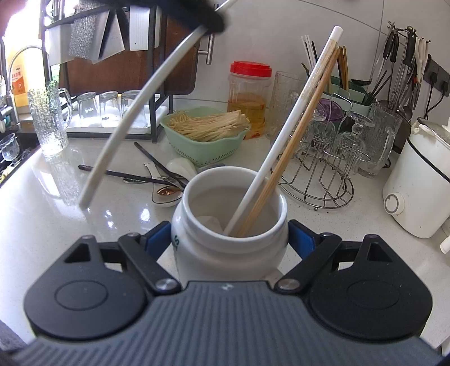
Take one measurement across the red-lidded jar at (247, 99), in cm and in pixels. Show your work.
Real size: about 8.4 cm
Edge pixels: (228, 97), (266, 102)
Size in pixels = sqrt((266 - 228)^2 + (102 - 97)^2) = 38 px
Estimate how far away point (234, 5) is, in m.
0.37
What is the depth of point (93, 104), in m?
0.43
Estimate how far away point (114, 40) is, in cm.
30.7
